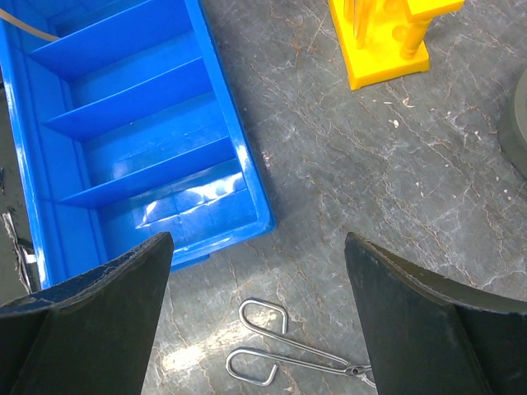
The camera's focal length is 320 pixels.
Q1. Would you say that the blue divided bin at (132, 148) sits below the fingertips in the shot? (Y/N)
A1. N

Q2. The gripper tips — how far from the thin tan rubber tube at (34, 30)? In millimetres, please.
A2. 364

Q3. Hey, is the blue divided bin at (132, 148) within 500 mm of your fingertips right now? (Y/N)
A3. Y

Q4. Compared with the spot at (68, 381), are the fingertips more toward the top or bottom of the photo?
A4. top

